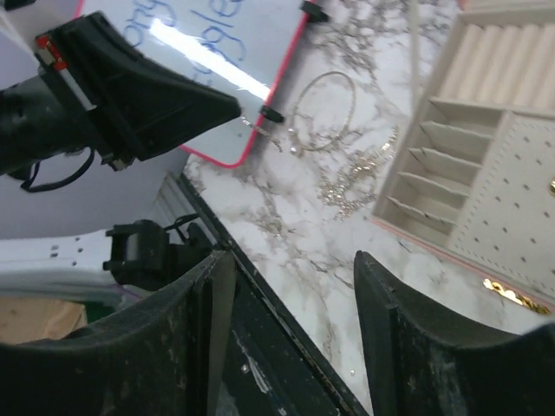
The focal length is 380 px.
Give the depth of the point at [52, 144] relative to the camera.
The depth is 28.7 cm.
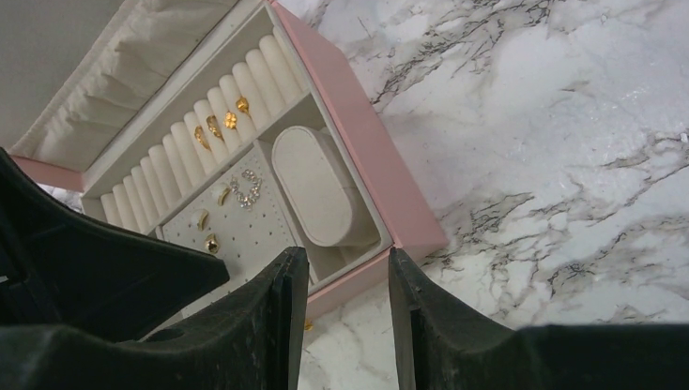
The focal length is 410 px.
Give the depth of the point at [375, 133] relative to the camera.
The depth is 26.6 cm.
